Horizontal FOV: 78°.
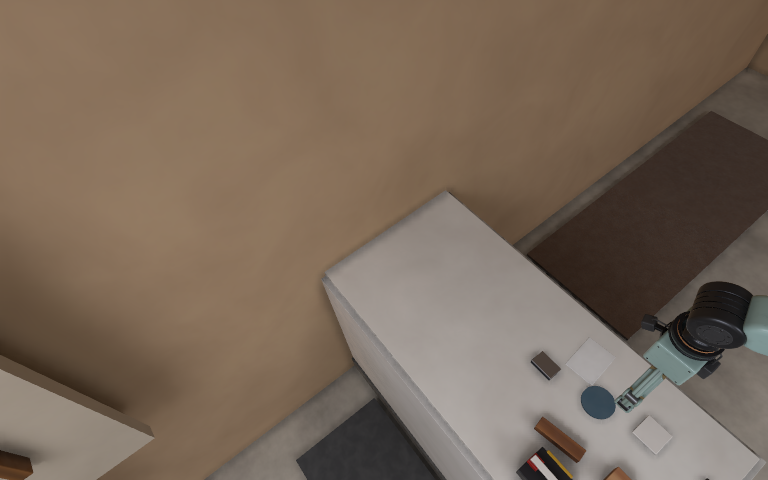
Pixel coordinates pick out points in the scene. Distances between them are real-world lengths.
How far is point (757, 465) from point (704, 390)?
1050mm

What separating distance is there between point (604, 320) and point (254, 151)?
197.0cm

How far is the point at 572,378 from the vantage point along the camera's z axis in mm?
1356

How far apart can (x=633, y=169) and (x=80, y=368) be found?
296.1 centimetres

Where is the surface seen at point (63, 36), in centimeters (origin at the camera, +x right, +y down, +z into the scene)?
(-50.4, -32.0, 74.0)

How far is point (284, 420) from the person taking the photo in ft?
7.338

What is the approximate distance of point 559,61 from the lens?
1.710 meters

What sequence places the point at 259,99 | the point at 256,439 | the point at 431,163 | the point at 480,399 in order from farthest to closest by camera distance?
the point at 256,439 > the point at 431,163 > the point at 480,399 > the point at 259,99

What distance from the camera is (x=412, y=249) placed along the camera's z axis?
5.441ft

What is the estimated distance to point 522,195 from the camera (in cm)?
229.6

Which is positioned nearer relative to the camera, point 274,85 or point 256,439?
point 274,85

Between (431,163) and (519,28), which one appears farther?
(431,163)

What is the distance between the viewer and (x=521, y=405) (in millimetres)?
1328

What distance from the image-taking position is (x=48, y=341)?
1.100 metres

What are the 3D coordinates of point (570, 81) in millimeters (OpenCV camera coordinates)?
(736, -625, 1858)

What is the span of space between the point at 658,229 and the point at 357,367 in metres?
1.810

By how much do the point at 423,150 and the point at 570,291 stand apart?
1365 millimetres

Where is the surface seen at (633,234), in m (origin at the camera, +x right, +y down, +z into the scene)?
(1.380, -0.030, 2.604)

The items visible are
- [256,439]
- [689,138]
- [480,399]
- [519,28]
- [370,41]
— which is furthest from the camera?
[689,138]

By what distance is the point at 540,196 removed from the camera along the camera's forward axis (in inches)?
96.58

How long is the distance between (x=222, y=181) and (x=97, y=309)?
43.1cm

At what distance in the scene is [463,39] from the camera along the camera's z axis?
131.7 centimetres

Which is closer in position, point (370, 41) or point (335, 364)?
point (370, 41)
